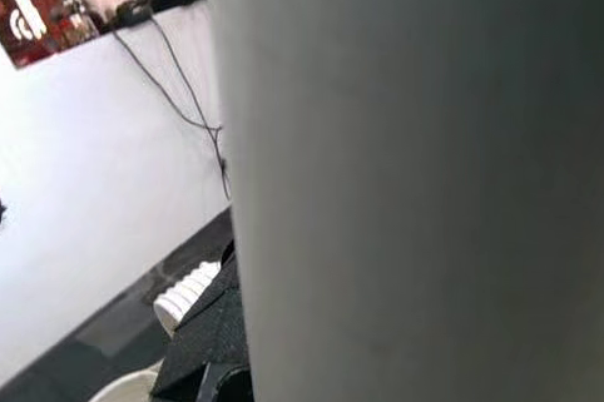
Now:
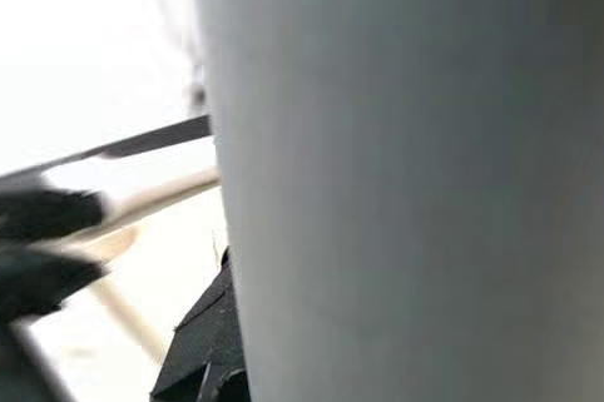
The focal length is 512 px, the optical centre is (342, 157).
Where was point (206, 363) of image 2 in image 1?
on the gripper
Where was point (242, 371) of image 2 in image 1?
on the gripper
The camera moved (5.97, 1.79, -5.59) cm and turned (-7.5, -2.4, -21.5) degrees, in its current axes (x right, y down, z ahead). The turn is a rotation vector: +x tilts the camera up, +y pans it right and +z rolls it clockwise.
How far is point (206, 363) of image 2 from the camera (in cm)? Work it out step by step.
Same point in image 1: it moves with the camera, so can't triangulate
Estimated depth ≈ 6.7 cm
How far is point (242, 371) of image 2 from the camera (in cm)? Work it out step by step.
Same point in image 1: it moves with the camera, so can't triangulate
Estimated depth ≈ 6.5 cm
